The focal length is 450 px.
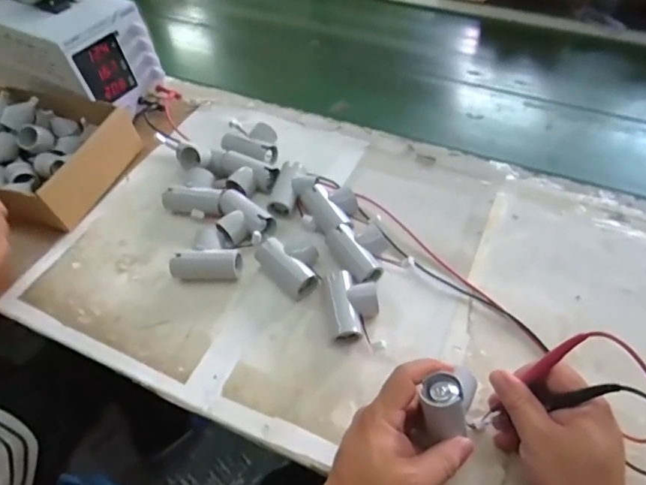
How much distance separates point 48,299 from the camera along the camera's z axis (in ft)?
1.80

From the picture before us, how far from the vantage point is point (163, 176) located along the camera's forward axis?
0.66 metres

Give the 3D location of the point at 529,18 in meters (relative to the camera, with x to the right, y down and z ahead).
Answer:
(0.405, -0.439, 0.850)

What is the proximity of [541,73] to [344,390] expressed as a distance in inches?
29.77

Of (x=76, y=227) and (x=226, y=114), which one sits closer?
(x=76, y=227)

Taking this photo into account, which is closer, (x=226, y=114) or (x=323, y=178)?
(x=323, y=178)

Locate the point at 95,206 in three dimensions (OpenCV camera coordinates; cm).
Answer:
(-30.1, -4.7, 63.2)

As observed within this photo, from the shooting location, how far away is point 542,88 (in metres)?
0.87

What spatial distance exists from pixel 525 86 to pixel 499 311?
452 millimetres

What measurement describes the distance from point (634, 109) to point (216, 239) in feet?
2.32

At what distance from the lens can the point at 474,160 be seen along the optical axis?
2.013ft

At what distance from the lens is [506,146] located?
0.67 m

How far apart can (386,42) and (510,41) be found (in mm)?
334

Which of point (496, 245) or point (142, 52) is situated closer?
point (496, 245)

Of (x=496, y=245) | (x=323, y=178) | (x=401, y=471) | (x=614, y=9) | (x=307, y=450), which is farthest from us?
(x=614, y=9)

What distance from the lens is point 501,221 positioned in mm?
546

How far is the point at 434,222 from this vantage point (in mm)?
549

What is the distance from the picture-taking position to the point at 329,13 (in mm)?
1194

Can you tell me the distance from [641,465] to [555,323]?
142mm

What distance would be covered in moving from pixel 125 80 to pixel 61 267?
0.29 m

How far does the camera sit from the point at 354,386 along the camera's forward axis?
0.44 meters

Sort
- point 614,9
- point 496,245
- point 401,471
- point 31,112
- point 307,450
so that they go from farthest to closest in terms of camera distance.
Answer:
point 614,9 > point 31,112 > point 496,245 > point 307,450 > point 401,471

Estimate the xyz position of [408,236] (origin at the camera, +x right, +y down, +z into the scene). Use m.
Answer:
(0.105, -0.007, 0.540)
